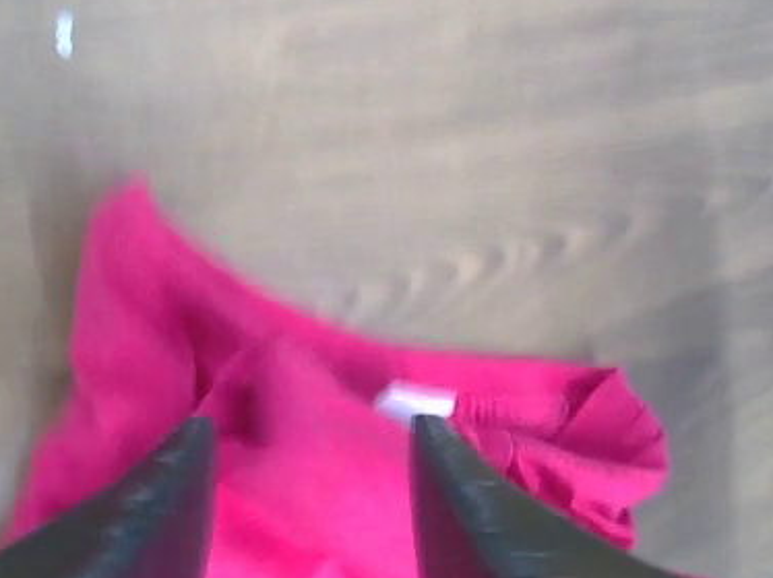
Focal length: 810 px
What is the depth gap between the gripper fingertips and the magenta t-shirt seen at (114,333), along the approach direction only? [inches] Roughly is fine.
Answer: 2
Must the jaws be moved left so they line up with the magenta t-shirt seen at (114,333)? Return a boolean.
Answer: true
